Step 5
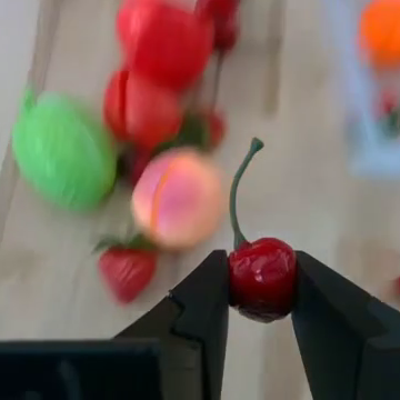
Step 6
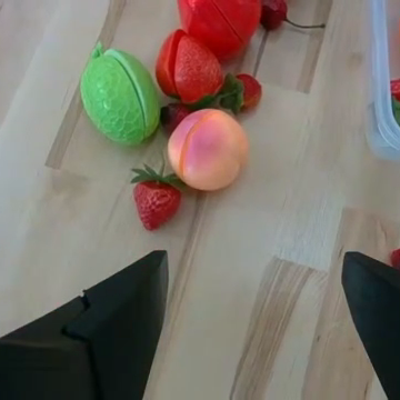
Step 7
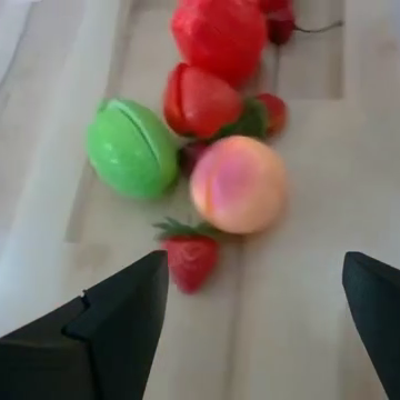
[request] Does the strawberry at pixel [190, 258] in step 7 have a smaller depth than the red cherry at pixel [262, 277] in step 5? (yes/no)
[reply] No
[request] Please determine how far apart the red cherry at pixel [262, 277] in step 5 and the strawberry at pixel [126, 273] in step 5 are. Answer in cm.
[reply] 12.8
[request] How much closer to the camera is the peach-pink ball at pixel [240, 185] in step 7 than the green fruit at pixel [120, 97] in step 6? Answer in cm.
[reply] 4.7
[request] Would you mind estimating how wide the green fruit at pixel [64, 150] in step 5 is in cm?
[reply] 6.0
